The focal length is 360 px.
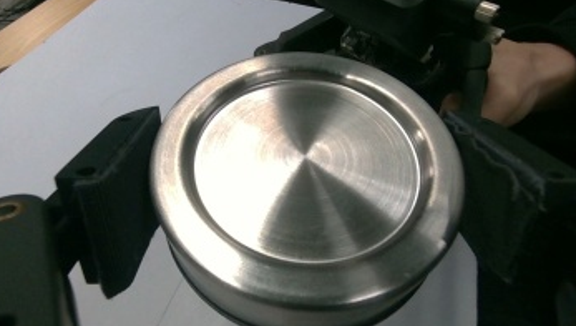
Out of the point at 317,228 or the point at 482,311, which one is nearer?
the point at 317,228

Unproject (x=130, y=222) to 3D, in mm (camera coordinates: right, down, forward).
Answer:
(-35, 13, 79)

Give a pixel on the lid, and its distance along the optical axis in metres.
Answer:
(307,183), 0.083 metres

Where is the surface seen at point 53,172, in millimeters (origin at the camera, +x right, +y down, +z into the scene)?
(-204, 8, 306)

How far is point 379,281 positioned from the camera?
0.230 ft

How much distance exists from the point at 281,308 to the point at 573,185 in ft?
0.194

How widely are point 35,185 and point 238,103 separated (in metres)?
0.286

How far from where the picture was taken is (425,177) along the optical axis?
0.084 m

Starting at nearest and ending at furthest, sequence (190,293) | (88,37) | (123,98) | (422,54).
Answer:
1. (422,54)
2. (190,293)
3. (123,98)
4. (88,37)

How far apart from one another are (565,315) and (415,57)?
0.371ft

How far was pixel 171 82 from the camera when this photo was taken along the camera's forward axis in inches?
15.06

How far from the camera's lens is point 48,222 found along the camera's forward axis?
64mm

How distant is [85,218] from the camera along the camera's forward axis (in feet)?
0.226

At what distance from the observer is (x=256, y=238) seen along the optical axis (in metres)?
0.075

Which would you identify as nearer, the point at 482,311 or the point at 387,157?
the point at 387,157

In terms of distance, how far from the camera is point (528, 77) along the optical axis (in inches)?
7.57

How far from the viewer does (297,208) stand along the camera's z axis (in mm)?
79

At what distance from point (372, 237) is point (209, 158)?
1.62 inches
